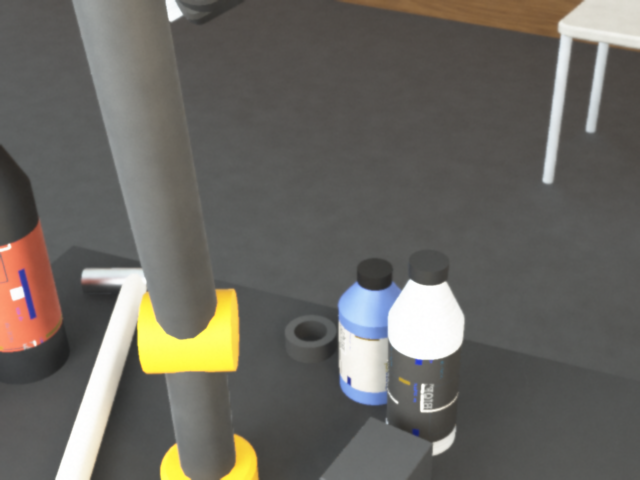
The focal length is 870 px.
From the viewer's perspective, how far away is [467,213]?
2345 mm

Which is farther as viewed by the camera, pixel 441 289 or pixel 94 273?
pixel 94 273

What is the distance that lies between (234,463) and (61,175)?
2.078m

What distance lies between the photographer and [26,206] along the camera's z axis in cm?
73.7

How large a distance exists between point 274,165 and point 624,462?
77.90 inches

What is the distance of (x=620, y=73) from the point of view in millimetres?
3133

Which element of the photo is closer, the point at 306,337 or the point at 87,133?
the point at 306,337

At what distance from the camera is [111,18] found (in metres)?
0.399

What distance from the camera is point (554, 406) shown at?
76.6cm

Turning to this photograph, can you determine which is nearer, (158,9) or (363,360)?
(158,9)

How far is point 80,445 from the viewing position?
707 mm

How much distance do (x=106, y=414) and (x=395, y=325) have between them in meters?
0.269

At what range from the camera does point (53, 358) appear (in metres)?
0.814

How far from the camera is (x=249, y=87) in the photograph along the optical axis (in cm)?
311.6

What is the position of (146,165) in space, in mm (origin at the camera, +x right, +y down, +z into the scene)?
(-93, -40, 465)

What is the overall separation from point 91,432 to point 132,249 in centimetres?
155.1

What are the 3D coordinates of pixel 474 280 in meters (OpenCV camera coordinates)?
(0.370, 0.097, 2.084)
